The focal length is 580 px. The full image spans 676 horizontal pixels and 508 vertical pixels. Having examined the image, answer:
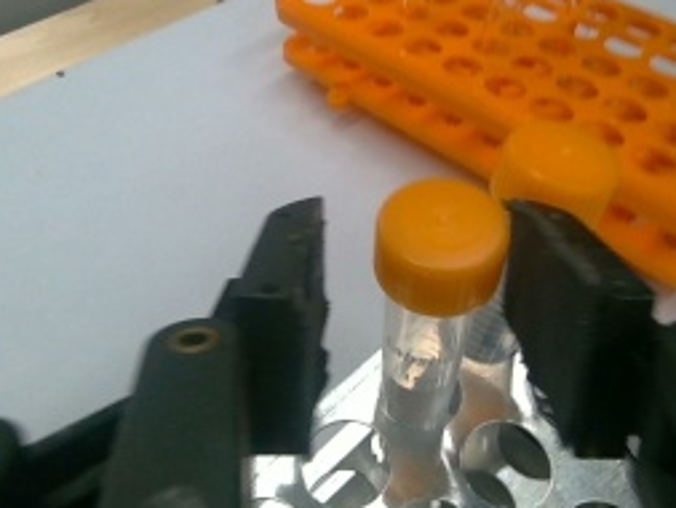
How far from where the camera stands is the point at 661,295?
23.3 centimetres

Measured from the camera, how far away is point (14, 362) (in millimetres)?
220

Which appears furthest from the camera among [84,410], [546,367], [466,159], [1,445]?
[466,159]

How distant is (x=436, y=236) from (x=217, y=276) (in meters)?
0.18

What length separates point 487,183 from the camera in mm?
274

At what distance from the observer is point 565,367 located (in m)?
0.08

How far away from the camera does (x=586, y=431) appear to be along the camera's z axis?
7.7 cm

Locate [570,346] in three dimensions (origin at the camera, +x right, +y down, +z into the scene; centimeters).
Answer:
(3.1, 1.2, 7.6)

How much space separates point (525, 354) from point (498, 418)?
0.137ft

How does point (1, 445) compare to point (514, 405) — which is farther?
point (514, 405)

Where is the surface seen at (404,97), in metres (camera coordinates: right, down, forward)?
(0.033, -0.077, 0.283)

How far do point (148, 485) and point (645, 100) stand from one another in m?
0.25

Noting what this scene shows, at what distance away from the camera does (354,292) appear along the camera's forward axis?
0.781 ft

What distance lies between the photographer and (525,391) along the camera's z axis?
0.429 feet

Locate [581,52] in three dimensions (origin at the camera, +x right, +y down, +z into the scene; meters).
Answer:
(0.112, -0.093, 0.261)

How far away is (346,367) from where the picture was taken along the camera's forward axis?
0.22 metres

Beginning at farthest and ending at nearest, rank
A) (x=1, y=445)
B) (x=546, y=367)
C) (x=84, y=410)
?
(x=84, y=410)
(x=546, y=367)
(x=1, y=445)

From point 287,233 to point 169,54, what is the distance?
0.29 metres

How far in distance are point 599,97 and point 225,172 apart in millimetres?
172

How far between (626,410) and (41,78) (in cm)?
39.0

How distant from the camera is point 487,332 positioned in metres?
0.13

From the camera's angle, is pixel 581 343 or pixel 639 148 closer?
pixel 581 343

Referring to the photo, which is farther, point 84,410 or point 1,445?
point 84,410
